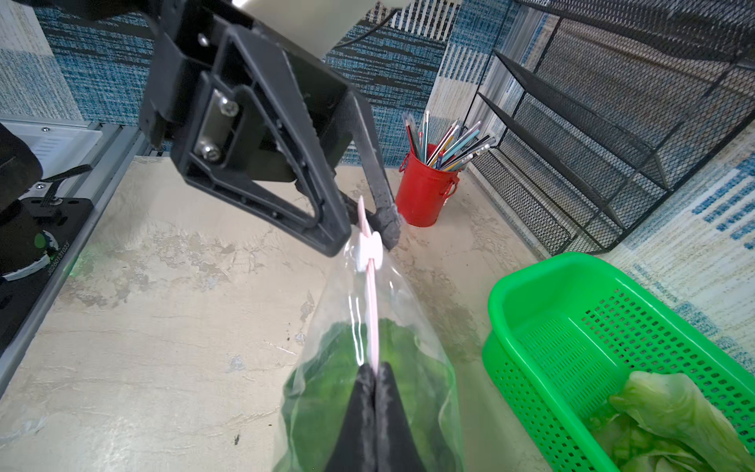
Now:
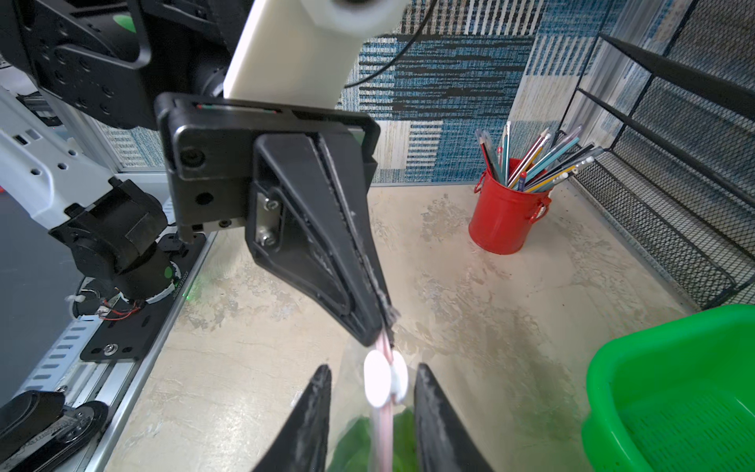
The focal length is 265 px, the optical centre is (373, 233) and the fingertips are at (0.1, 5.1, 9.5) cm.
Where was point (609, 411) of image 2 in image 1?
[502, 322]
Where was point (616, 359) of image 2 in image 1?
[506, 289]
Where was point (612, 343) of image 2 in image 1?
[503, 279]
